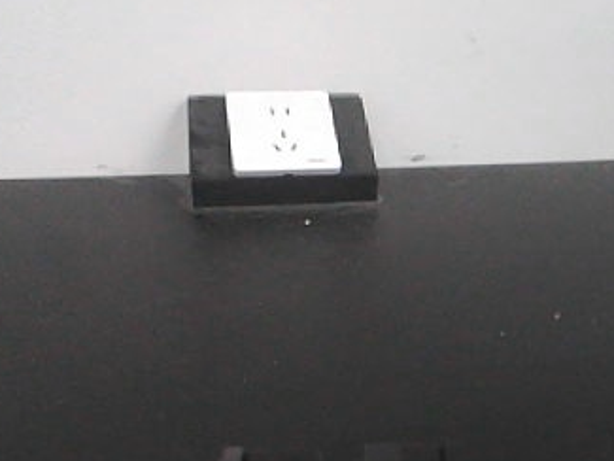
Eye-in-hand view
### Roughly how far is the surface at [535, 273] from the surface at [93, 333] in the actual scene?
29.4 cm

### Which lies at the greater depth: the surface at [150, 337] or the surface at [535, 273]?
The surface at [535, 273]

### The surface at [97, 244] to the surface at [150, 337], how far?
15.1 cm

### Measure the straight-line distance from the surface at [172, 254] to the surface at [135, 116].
18.9 cm

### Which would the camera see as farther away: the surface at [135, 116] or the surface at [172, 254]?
The surface at [135, 116]

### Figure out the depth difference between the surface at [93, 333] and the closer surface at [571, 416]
8.4 cm

